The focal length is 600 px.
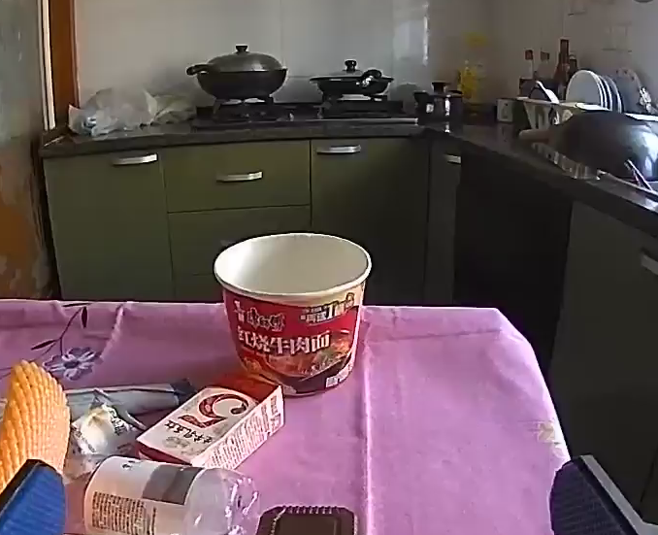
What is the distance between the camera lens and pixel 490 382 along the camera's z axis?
0.52m

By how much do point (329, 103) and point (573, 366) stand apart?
1339 mm

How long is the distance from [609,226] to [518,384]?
0.60 metres

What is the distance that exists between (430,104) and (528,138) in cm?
66.4

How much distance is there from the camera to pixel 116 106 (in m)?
2.00

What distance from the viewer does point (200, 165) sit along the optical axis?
184.3 cm

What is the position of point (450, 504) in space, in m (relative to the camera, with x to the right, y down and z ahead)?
(0.083, 0.157, 0.374)

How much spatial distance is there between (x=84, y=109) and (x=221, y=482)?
1996mm

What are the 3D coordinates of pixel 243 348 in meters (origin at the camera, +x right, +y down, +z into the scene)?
(-0.073, 0.068, 0.503)

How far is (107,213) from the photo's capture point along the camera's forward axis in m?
1.83

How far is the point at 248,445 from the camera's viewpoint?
1.381 ft

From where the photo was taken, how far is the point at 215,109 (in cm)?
203.8

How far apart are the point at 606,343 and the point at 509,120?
4.150 ft

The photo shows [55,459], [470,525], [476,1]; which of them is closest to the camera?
[55,459]

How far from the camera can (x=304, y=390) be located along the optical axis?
0.50 m

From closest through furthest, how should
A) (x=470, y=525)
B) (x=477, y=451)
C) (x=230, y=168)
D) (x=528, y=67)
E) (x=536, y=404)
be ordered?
(x=470, y=525)
(x=477, y=451)
(x=536, y=404)
(x=230, y=168)
(x=528, y=67)

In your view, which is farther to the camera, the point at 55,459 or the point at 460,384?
the point at 460,384

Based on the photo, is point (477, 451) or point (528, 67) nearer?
point (477, 451)

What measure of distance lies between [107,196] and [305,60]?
3.131 feet

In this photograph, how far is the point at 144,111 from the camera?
202.9 cm

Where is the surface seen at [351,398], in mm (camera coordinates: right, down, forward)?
(20, 111, 502)

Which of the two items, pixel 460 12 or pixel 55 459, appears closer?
pixel 55 459

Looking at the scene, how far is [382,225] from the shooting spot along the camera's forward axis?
1984 mm
